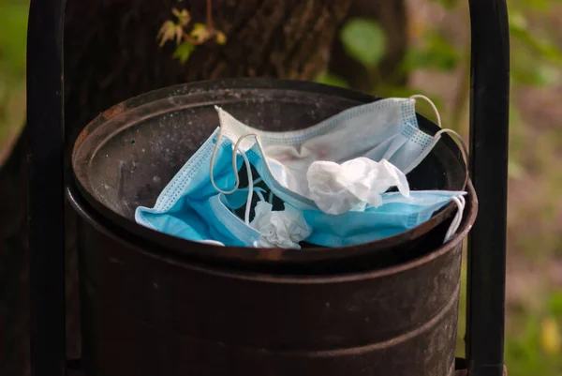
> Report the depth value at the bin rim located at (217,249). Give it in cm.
81.5
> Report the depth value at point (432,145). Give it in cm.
97.5
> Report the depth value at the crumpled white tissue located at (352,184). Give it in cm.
90.0
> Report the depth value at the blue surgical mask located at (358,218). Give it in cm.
92.2
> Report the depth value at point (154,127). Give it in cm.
104.0
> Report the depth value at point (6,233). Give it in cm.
125.1
